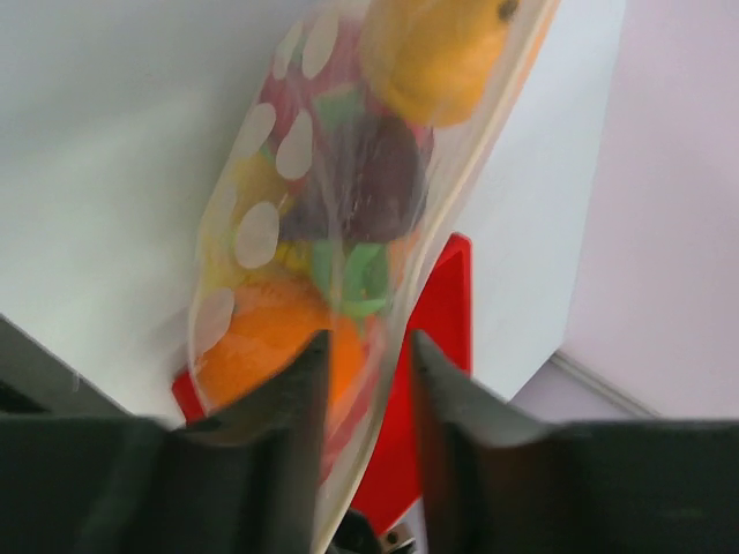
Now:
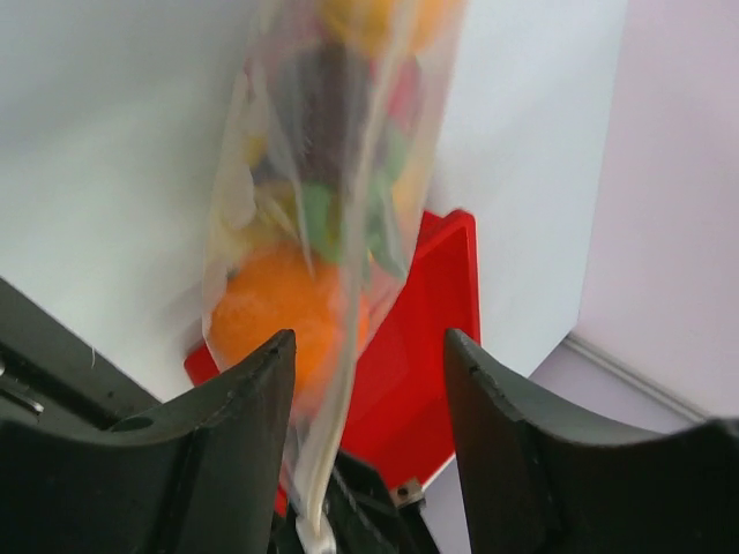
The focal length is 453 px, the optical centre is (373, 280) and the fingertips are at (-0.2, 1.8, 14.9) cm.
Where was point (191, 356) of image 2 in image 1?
[178, 379]
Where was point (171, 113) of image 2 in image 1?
[167, 134]
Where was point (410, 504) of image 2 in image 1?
[399, 549]
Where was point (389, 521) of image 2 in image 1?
out of view
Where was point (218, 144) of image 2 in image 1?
[213, 167]
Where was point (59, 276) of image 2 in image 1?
[42, 299]
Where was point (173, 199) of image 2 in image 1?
[163, 223]
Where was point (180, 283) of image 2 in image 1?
[167, 308]
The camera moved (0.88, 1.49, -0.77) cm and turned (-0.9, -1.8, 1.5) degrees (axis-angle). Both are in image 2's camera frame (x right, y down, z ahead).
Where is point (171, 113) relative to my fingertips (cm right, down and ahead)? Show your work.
In image 1: (167, 134)
Lens distortion: small
Corrected for the turn = (167, 134) rotated by (0.9, 1.8, -1.5) degrees = (179, 133)
Parallax in y = 133 - 113 = 20 px
Pixels from centre = 133 - 280 = -147 px
Depth = (focal length * move down - pixels from centre * move ahead) / parallax = (453 * 1.49 - (-147) * (-0.77)) / 20 = (674.97 - 113.19) / 20 = 561.78 / 20 = 28.1 cm
Right of the camera ~ -12.7 cm
Down from the camera ~ -10.5 cm
Offset = (right, down, depth) - fingertips = (-12.7, -10.5, 28.1) - (-0.2, 1.8, 14.9) = (-12.5, -12.3, 13.2) cm
Would closing now pinch that exact spot? no
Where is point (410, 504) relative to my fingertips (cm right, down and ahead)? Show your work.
In image 1: (399, 549)
Lens distortion: small
Corrected for the turn = (399, 549) rotated by (0.9, 1.8, -1.5) degrees = (420, 539)
Parallax in y = 539 - 504 = 35 px
Pixels from centre = 539 - 280 = 259 px
Depth = (focal length * move down - pixels from centre * move ahead) / parallax = (453 * 1.49 - 259 * (-0.77)) / 35 = (674.97 - (-199.43)) / 35 = 874.4 / 35 = 25.0 cm
Right of the camera = (x - centre x) * depth / focal length = (410 - 373) * 25.0 / 453 = 2.0 cm
Down from the camera = (y - centre y) * depth / focal length = (504 - 280) * 25.0 / 453 = 12.4 cm
Offset = (right, down, depth) - fingertips = (2.0, 12.4, 25.0) - (-0.2, 1.8, 14.9) = (2.2, 10.6, 10.1) cm
Would closing now pinch that exact spot? no
